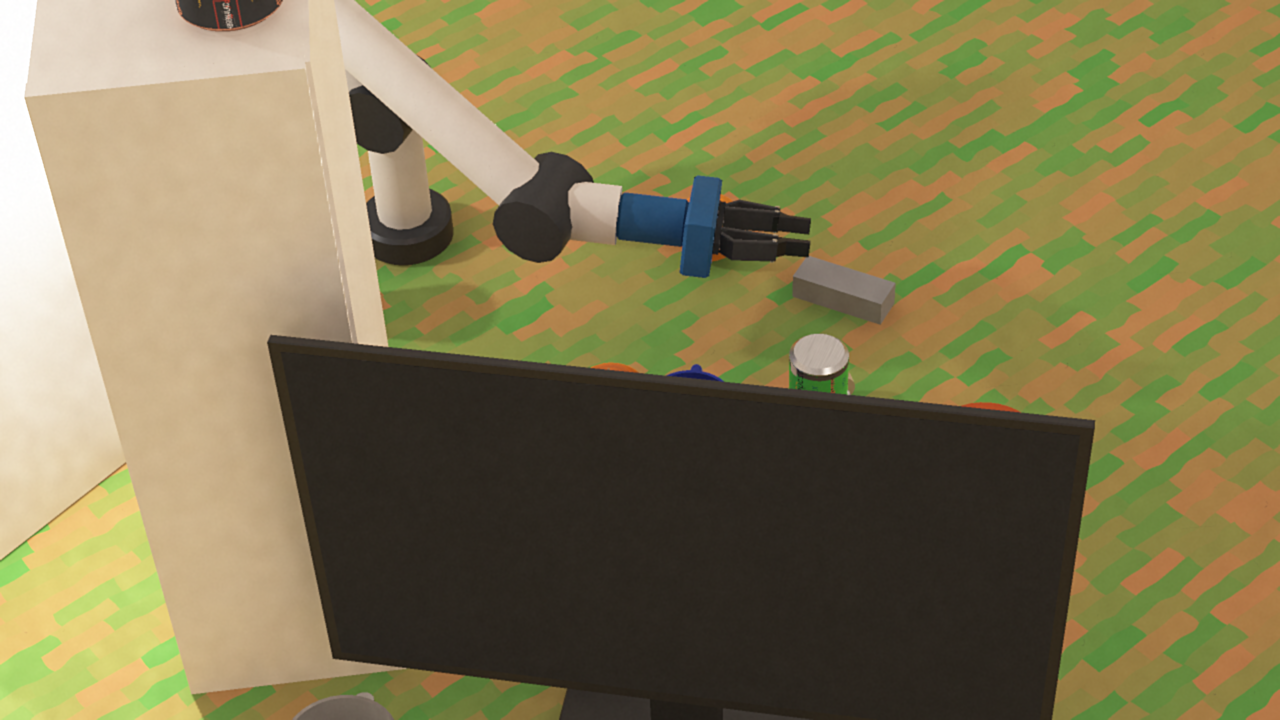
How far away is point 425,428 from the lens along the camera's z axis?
1623 mm

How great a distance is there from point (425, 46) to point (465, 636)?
99.8cm

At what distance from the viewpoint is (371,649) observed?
1818 mm

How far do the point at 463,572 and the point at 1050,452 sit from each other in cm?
47.0

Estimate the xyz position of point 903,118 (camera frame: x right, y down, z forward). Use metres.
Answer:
(0.287, -0.263, 2.461)

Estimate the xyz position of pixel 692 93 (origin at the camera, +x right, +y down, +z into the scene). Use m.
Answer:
(0.058, -0.296, 2.507)

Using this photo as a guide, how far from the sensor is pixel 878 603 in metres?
1.664

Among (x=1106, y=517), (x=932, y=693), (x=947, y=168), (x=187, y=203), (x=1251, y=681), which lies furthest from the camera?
(x=947, y=168)

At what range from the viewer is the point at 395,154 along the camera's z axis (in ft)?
7.338

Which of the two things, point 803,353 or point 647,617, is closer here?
point 647,617

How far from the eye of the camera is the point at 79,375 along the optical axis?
2022 mm

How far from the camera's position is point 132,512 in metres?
2.081

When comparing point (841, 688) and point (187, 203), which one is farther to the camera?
point (841, 688)

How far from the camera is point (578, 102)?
250.3 cm

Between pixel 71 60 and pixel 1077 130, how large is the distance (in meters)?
1.255

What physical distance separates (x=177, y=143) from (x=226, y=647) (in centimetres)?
53.1

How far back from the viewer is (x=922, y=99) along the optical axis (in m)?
2.484
